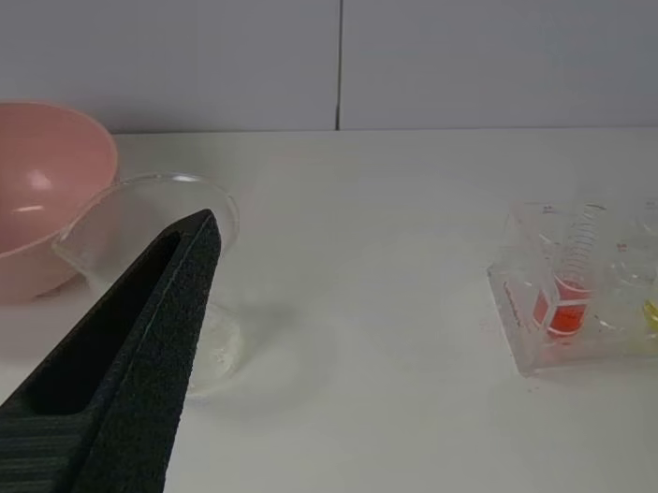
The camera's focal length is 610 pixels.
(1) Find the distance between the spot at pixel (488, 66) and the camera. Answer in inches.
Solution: 19.7 in
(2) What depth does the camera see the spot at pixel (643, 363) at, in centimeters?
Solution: 37.9 cm
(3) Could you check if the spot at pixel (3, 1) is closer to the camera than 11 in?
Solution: no
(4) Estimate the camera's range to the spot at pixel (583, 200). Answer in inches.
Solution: 18.9 in
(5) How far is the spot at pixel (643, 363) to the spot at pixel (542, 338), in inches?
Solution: 3.0 in
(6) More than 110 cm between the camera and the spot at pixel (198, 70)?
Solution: no
